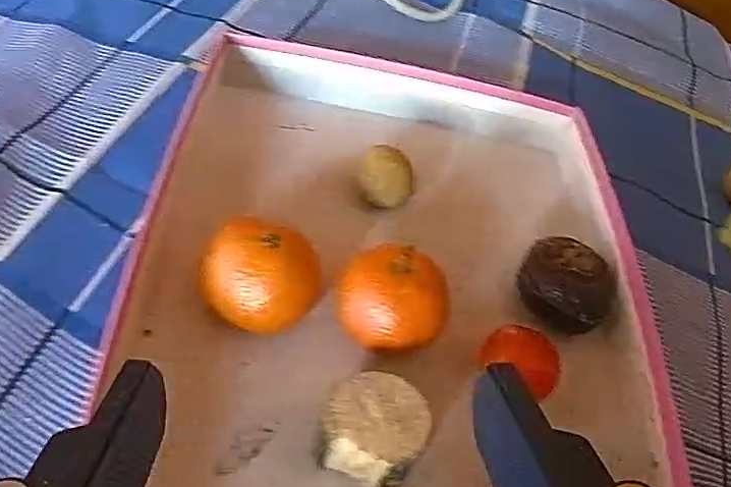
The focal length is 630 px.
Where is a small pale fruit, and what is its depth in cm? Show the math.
Location: (387, 174)
Edge pixels: (384, 145), (384, 210)
Size in the image = 210 - 145 = 65 px
Real size ≈ 2.7 cm
Depth = focal length · real size / size in the image = 630 · 2.7 / 65 = 26.2 cm
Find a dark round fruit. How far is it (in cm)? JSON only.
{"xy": [568, 282], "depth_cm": 22.9}
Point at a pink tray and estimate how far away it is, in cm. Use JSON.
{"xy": [636, 303], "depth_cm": 22.2}
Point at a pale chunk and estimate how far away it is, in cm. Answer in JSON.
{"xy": [375, 429], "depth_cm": 17.4}
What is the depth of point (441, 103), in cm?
30.8
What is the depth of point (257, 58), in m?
0.300
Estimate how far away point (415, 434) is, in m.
0.173
